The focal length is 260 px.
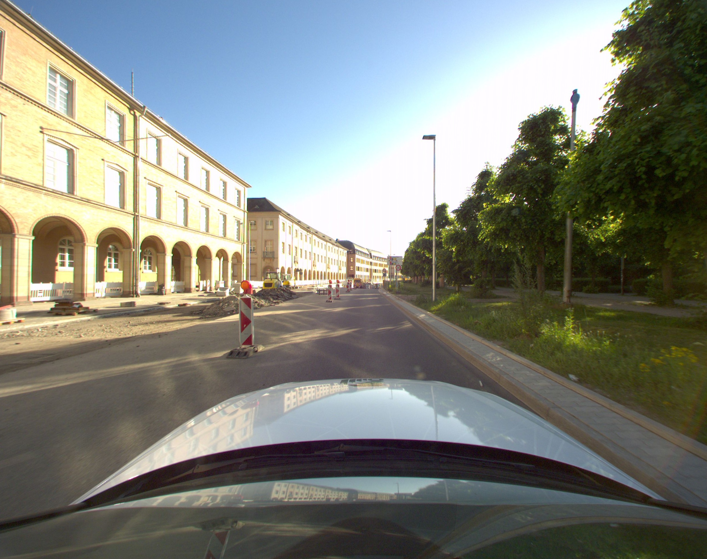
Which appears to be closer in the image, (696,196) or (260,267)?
(696,196)

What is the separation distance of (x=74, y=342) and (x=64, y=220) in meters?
12.3

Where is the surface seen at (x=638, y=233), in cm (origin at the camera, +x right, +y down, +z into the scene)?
(1497, -236, 1413)

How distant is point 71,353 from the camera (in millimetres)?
6293

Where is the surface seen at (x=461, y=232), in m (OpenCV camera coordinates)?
(8.77, -3.78, 22.38)

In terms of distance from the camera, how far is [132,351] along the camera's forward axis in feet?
18.7

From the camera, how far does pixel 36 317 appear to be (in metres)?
10.8

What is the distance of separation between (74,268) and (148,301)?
607 centimetres

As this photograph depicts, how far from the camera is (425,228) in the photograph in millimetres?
41981

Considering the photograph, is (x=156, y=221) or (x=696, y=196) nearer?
(x=696, y=196)

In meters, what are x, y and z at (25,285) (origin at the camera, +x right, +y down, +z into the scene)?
(-16.21, 0.37, 12.87)

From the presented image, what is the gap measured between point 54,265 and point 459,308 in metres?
24.1

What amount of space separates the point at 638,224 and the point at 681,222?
281cm

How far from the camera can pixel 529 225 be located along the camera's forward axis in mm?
13046

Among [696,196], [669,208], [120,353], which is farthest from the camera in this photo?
[669,208]

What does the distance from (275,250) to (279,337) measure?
1662 inches

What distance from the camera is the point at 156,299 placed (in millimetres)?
18080

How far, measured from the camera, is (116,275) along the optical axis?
20810mm

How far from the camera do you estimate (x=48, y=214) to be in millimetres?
13757

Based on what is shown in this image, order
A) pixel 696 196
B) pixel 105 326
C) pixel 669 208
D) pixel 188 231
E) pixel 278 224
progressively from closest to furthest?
pixel 696 196 → pixel 669 208 → pixel 105 326 → pixel 188 231 → pixel 278 224

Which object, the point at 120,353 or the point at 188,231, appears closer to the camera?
the point at 120,353

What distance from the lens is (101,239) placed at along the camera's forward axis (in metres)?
19.3

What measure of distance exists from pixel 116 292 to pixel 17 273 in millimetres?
6149
